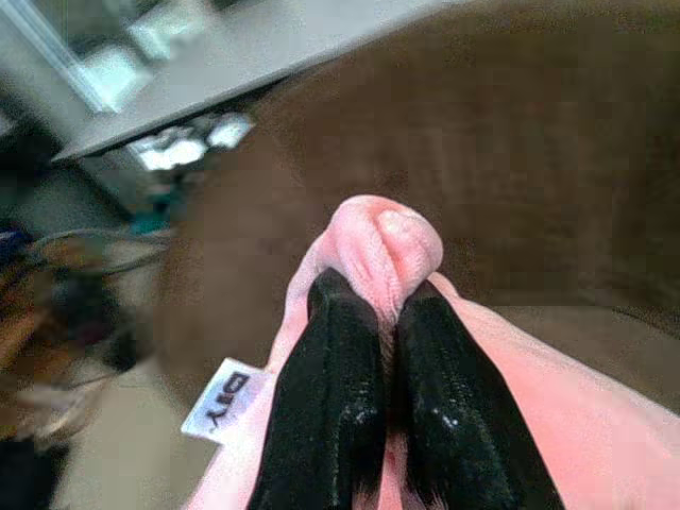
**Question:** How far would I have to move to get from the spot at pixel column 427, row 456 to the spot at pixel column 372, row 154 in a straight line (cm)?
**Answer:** 48 cm.

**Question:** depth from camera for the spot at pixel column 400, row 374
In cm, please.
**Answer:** 7 cm.

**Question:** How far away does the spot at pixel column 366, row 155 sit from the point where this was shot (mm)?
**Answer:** 522 mm.

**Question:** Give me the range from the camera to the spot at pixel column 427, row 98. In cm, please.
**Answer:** 49 cm.

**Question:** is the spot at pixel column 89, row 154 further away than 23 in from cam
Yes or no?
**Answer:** Yes.

